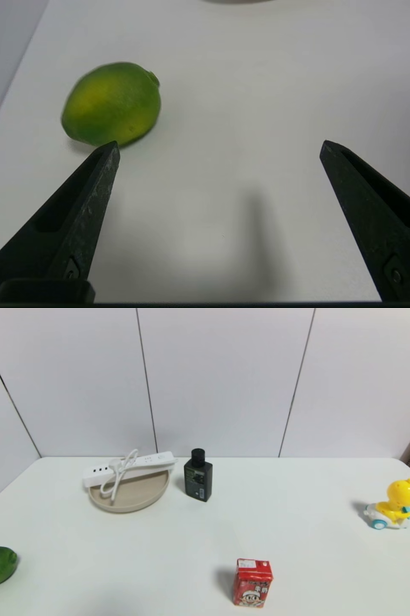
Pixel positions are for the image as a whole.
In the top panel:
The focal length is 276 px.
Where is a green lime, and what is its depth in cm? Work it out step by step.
Position in the image: (111, 104)
Edges: (65, 104), (160, 104)
Span in the image = 160 - 65 = 95 px
Real span ≈ 7.8 cm
Distance = focal length · real span / span in the image = 276 · 7.8 / 95 = 22.7 cm
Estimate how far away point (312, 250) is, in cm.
17.2
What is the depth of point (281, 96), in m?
0.241
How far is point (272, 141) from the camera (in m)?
0.220
